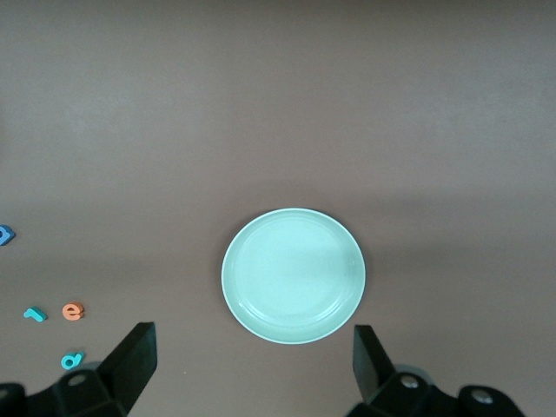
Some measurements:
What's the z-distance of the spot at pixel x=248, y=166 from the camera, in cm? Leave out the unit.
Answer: 45.7
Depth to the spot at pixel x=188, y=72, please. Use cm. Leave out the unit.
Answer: 43.3
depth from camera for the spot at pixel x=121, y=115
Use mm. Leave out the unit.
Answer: 441
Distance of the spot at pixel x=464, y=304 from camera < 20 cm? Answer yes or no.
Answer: No
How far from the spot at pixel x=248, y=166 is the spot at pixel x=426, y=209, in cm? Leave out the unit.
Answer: 25.7
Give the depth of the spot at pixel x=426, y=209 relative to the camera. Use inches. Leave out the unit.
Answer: 18.6
